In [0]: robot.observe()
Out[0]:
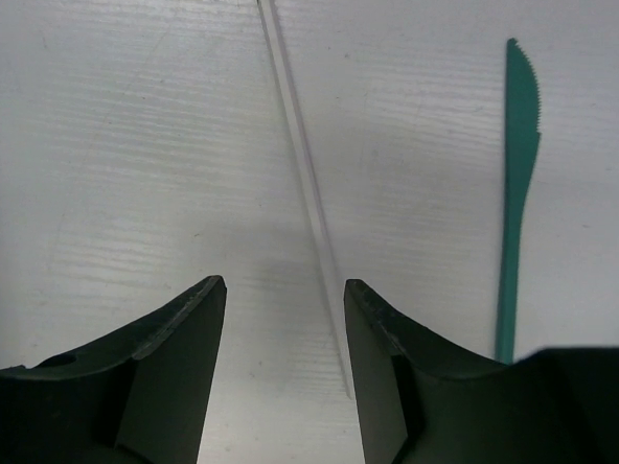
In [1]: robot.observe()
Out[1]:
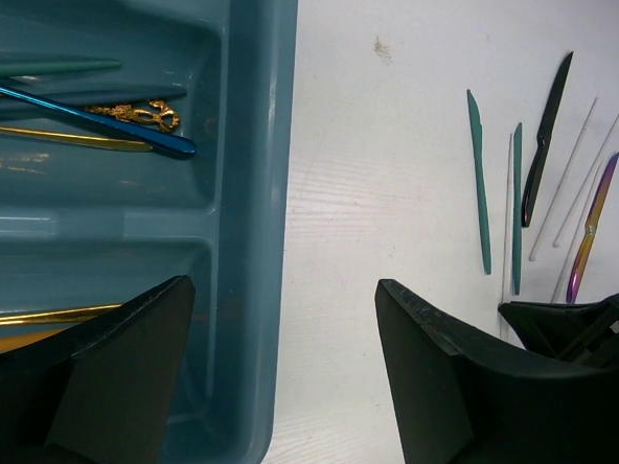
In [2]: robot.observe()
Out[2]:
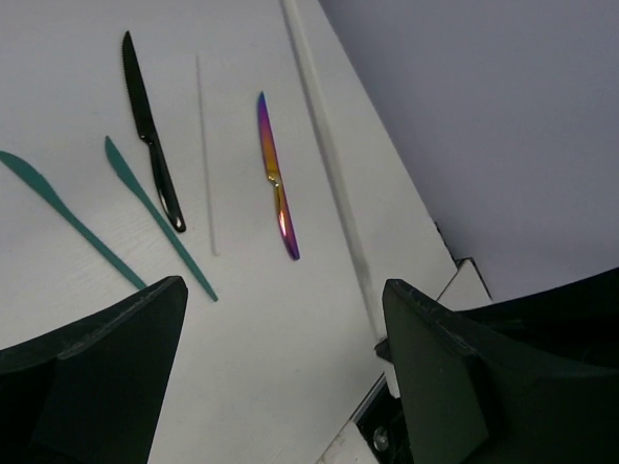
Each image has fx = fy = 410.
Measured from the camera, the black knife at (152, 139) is 15.8 in away.
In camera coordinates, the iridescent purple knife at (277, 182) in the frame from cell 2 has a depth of 19.4 in.
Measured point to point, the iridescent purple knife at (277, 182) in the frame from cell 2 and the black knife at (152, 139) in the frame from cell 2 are 6.0 in apart.
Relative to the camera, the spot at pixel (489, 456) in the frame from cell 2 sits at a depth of 2.8 in.
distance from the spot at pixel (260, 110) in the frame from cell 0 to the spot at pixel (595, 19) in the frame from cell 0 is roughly 5.0 in
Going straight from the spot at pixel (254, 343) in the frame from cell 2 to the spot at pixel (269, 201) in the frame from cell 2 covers 6.4 in.
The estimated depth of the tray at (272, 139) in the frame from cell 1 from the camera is 8.1 in.
